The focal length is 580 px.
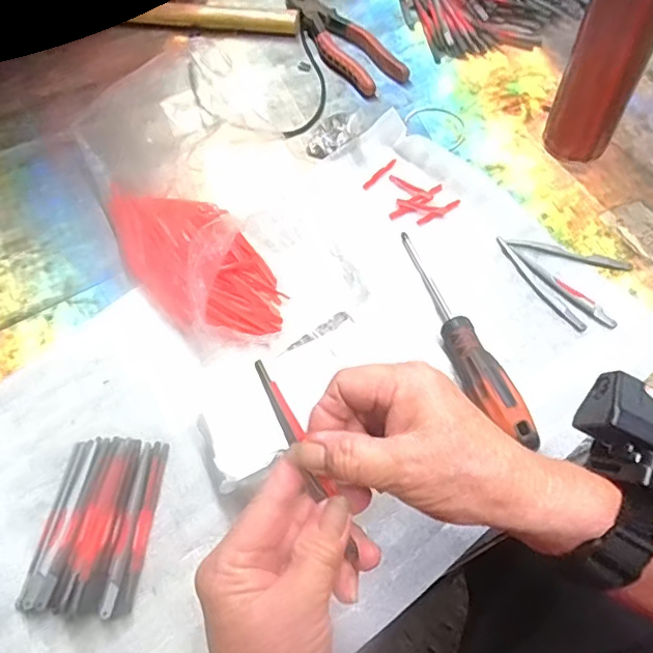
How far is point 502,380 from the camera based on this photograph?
393 mm

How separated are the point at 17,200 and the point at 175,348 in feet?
0.755

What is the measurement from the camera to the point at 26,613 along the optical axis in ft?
1.179

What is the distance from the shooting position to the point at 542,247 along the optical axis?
1.559ft

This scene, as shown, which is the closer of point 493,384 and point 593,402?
point 593,402

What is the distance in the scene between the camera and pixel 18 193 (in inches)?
21.12

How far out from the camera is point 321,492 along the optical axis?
27.9cm

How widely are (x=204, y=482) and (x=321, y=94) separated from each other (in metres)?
0.405

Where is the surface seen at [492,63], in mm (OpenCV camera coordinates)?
(176, -279, 604)

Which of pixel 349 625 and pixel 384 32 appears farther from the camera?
pixel 384 32

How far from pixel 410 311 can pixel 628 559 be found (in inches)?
9.51

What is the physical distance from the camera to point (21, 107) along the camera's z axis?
1.973 ft

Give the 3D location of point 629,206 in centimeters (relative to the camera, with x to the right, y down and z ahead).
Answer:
(26.6, -10.5, 50.2)

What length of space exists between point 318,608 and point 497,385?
0.661 feet

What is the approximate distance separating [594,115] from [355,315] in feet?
0.901

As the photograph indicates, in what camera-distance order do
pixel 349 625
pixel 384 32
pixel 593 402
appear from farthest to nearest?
pixel 384 32 > pixel 349 625 > pixel 593 402

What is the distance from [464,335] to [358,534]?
189 millimetres

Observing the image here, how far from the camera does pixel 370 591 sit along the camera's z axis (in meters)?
0.345

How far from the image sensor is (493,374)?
0.396m

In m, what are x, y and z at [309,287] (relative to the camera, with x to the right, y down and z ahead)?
(-0.014, -0.031, 0.466)

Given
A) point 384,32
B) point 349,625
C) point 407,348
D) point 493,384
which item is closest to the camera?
point 349,625

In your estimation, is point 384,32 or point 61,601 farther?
point 384,32

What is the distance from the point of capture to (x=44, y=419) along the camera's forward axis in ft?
1.387
